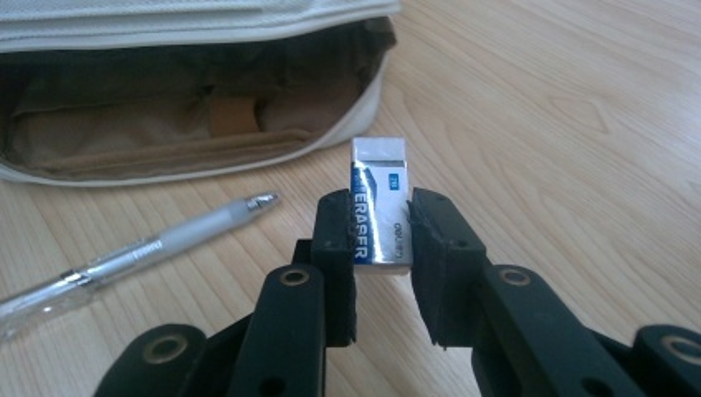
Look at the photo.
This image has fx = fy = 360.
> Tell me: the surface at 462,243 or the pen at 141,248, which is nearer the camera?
the surface at 462,243
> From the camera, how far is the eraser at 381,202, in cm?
9.1 centimeters
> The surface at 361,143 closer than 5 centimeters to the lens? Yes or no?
no
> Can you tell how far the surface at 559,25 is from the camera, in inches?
8.2 inches
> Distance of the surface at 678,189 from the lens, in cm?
15.2 centimeters
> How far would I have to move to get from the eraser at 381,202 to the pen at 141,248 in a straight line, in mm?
115 millimeters
